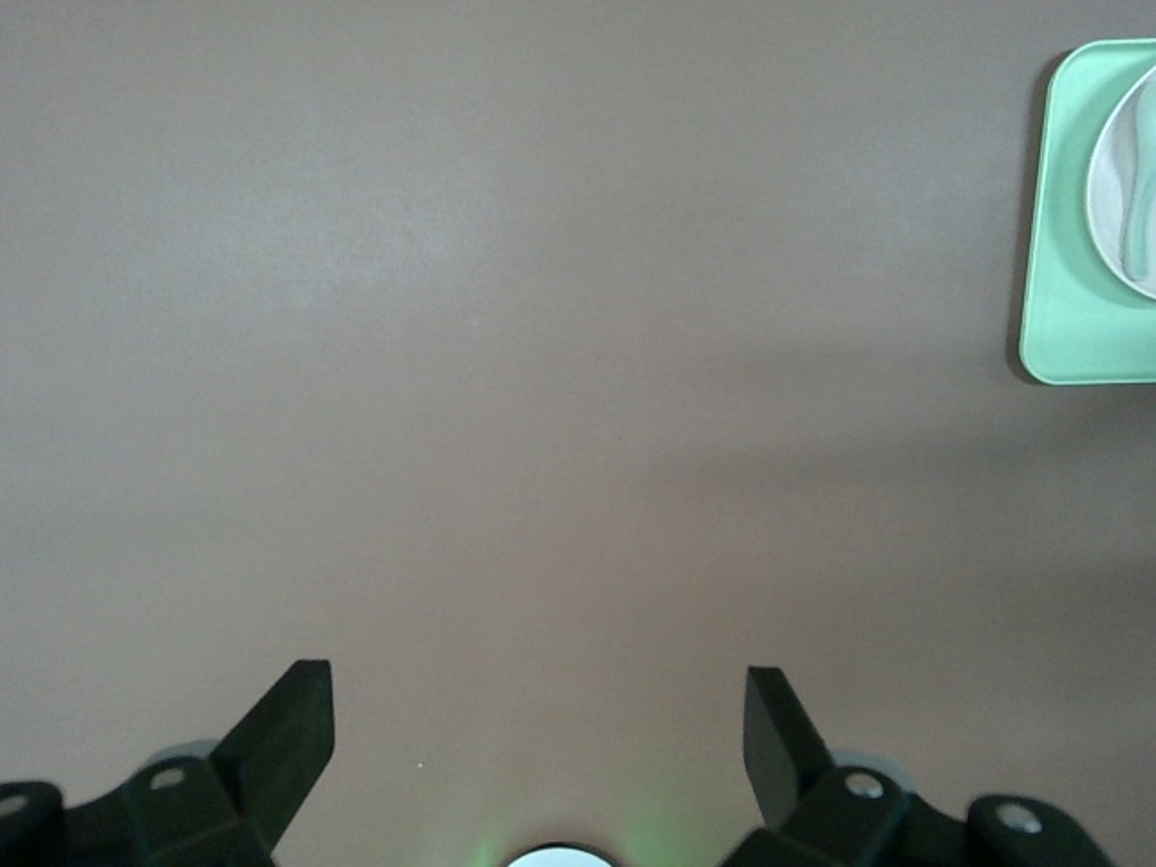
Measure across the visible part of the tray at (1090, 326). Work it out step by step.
True size ≈ 26.5 cm
Opposite edges: (1088, 46), (1088, 383)
Size in the image = 383 − 46 = 337 px
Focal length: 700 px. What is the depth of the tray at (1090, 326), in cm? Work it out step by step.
Distance = focal length × true size ÷ size in the image = 700 × 26.5 ÷ 337 = 55.0 cm
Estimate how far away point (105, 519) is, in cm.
63.5
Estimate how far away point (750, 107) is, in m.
0.556
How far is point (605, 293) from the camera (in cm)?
58.7
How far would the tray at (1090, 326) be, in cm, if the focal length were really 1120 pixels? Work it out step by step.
Distance = focal length × true size ÷ size in the image = 1120 × 26.5 ÷ 337 = 88.1 cm
